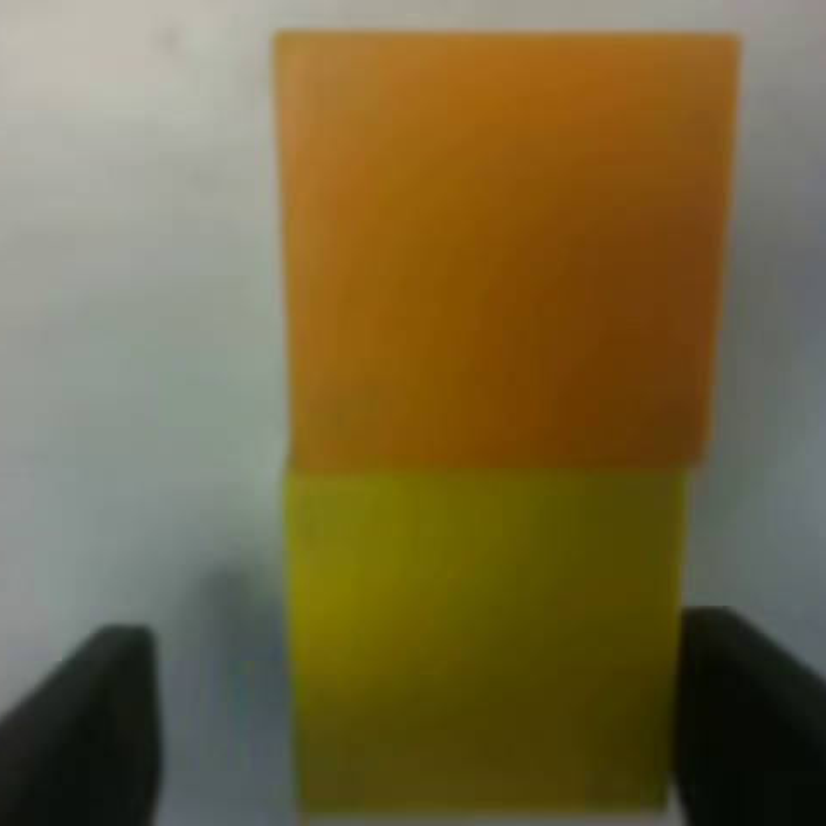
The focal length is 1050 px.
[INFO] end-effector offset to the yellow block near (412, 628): Right by 0.2 cm, up by 1.0 cm and back by 0.6 cm.
